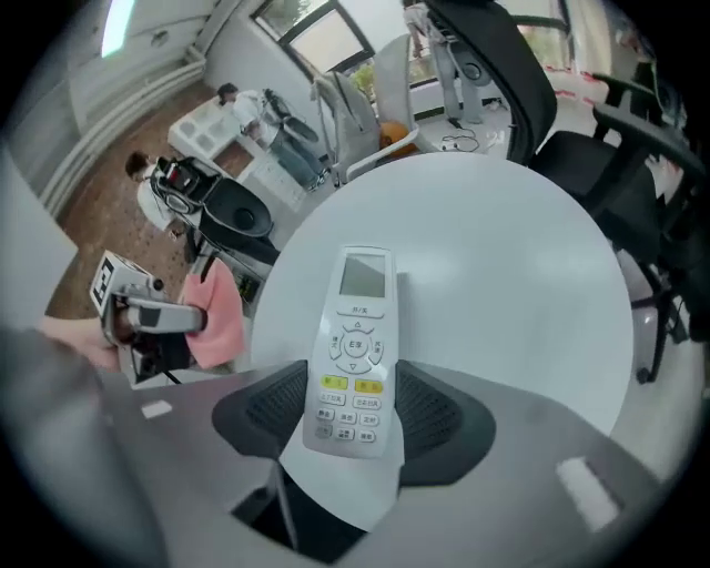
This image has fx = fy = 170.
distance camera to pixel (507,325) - 10 cm
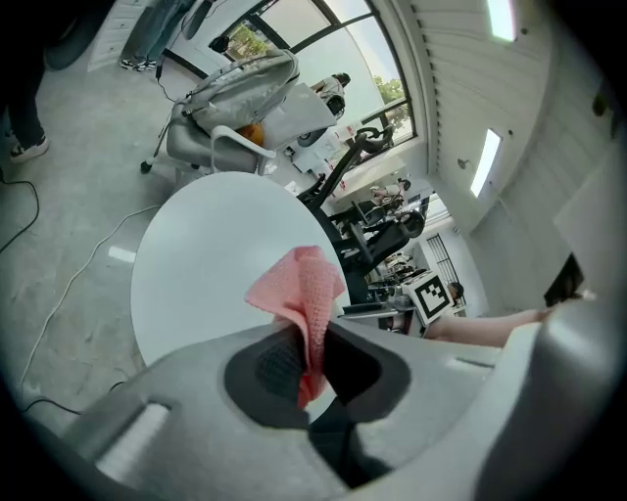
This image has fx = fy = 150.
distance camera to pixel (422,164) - 309 cm
